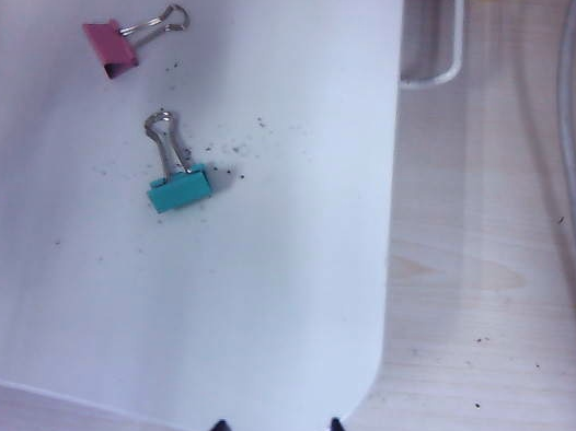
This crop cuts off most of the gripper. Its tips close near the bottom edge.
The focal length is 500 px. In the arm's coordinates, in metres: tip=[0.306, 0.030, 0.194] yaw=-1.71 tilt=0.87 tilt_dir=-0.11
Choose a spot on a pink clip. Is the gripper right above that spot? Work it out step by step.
Pink clip: pixel (112, 47)
Going straight down, the gripper lands at: (316, 409)
Error right in the image: about -0.101 m
Error up in the image: about 0.161 m
Image right, in the arm's axes = (cos(yaw), sin(yaw)) = (cos(-1.71), sin(-1.71)) = (-0.139, -0.990)
Image up, in the arm's axes = (-sin(yaw), cos(yaw)) = (0.990, -0.139)
Move = error right * image right + error up * image up = -0.101 * (-0.139, -0.990) + 0.161 * (0.990, -0.139) = (0.173, 0.078) m
Target = tip + move = (0.306, 0.030) + (0.173, 0.078) = (0.479, 0.108) m
Distance to move = sqrt(0.173^2 + 0.078^2) = 0.190 m
Lined up (within 0.02 m)? 0.190 >= 0.02, so no
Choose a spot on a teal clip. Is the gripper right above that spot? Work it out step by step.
Teal clip: pixel (177, 189)
Going straight down, the gripper lands at: (316, 409)
Error right in the image: about -0.062 m
Error up in the image: about 0.089 m
Image right, in the arm's axes = (cos(yaw), sin(yaw)) = (cos(-1.71), sin(-1.71)) = (-0.139, -0.990)
Image up, in the arm's axes = (-sin(yaw), cos(yaw)) = (0.990, -0.139)
Move = error right * image right + error up * image up = -0.062 * (-0.139, -0.990) + 0.089 * (0.990, -0.139) = (0.097, 0.049) m
Target = tip + move = (0.306, 0.030) + (0.097, 0.049) = (0.403, 0.079) m
Distance to move = sqrt(0.097^2 + 0.049^2) = 0.109 m
Lined up (within 0.02 m)? 0.109 >= 0.02, so no
